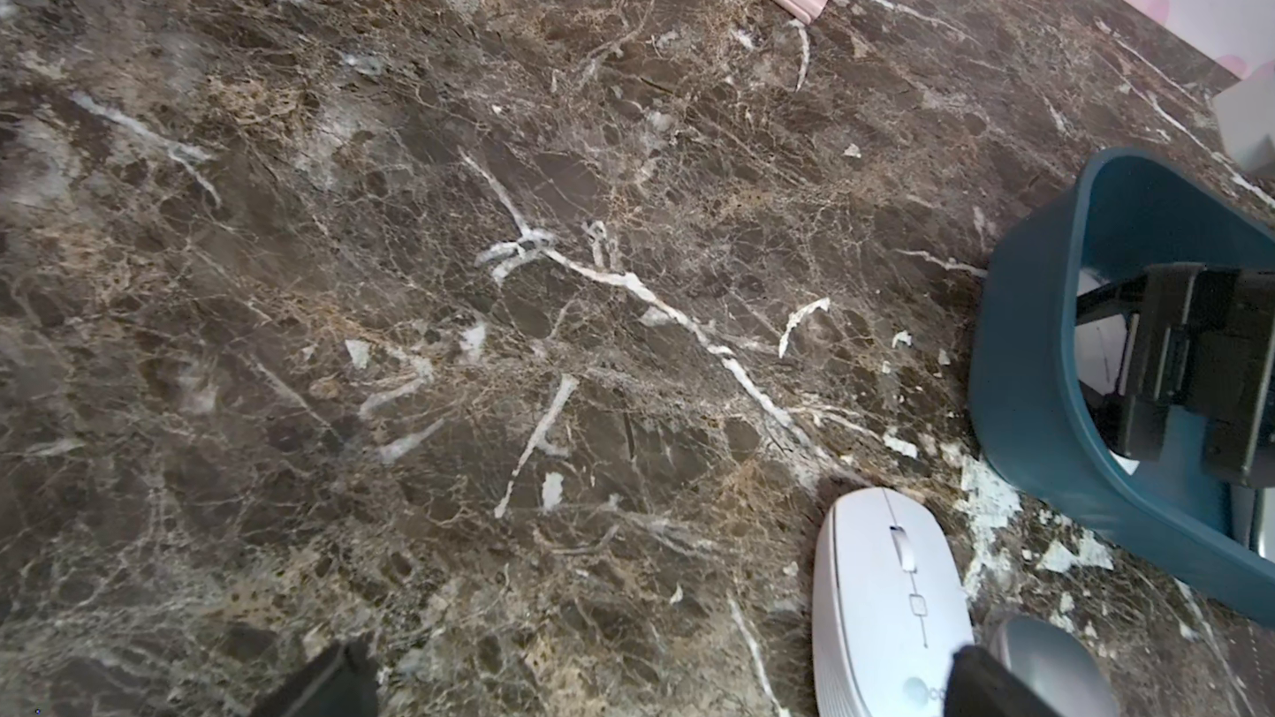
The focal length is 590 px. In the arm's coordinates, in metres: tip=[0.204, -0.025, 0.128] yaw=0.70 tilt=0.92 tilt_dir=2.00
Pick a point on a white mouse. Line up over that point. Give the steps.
White mouse: pixel (893, 625)
Going straight down, the gripper lands at: (538, 641)
Gap right in the picture ≈ 0.120 m
Gap up in the picture ≈ 0.003 m
Picture right, in the arm's axes = (cos(yaw), sin(yaw)) = (cos(0.70), sin(0.70)) = (0.765, 0.644)
Picture up, in the arm's axes = (-sin(yaw), cos(yaw)) = (-0.644, 0.765)
Move = gap right × picture right + gap up × picture up = 0.120 × (0.765, 0.644) + 0.003 × (-0.644, 0.765) = (0.090, 0.080) m
Target = tip + move = (0.204, -0.025) + (0.090, 0.080) = (0.294, 0.055) m
Distance to move = √(0.090² + 0.080²) = 0.120 m
Lined up already (within 0.02 m)? 0.120 ≥ 0.02, so no
